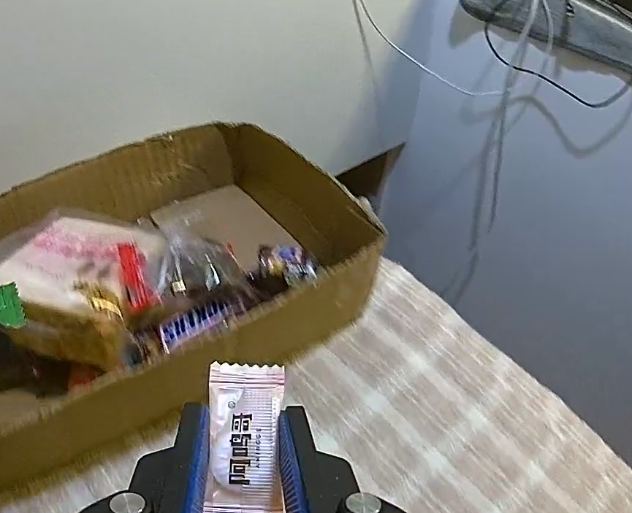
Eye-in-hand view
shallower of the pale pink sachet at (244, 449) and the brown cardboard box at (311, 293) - the pale pink sachet
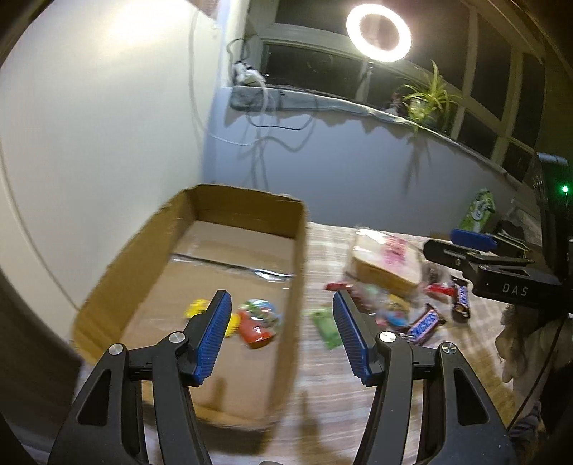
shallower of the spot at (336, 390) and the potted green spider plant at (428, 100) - the spot at (336, 390)
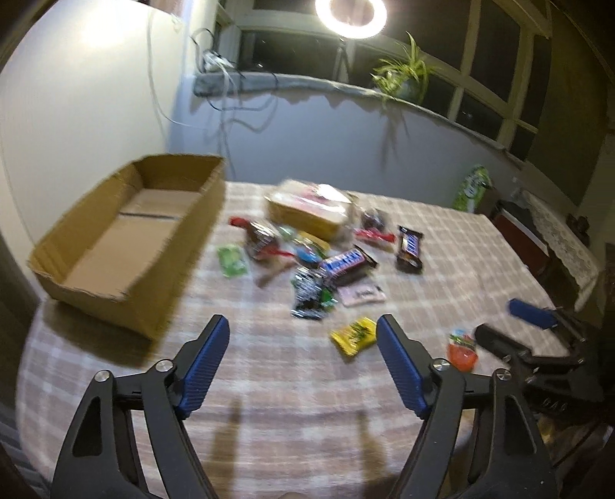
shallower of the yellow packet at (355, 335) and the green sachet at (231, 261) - the yellow packet
